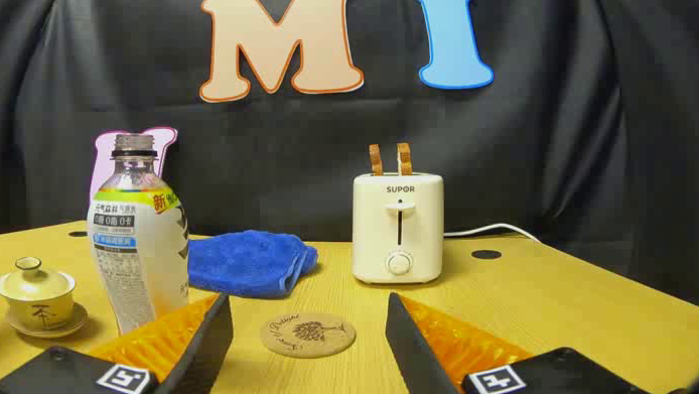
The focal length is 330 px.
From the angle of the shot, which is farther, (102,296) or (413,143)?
(413,143)

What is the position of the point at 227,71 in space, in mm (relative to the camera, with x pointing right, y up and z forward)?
(-318, 370, 747)

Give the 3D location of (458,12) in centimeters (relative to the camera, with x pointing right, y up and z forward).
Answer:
(31.3, 54.8, 71.1)

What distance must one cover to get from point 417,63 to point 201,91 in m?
0.59

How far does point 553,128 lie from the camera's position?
769 mm

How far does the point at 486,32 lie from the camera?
28.42 inches

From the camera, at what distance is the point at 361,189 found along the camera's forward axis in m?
0.51

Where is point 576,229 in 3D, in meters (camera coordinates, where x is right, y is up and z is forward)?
(0.679, -0.131, 0.795)

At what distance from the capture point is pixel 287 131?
789 millimetres

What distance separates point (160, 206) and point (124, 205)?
0.02 metres

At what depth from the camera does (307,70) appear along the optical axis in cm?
74.6

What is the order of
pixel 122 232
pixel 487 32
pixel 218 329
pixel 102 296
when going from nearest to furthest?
pixel 218 329
pixel 122 232
pixel 102 296
pixel 487 32

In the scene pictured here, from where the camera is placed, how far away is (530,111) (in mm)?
746

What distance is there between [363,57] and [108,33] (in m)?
0.95

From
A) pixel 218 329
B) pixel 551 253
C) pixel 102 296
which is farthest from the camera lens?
pixel 551 253

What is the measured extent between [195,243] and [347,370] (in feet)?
1.34

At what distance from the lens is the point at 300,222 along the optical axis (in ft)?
2.73

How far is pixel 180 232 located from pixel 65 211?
3.719ft

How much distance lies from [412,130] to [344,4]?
416 millimetres

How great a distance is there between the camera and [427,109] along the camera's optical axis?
30.33 inches

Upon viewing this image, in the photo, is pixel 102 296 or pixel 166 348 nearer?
pixel 166 348

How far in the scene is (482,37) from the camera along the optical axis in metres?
0.72
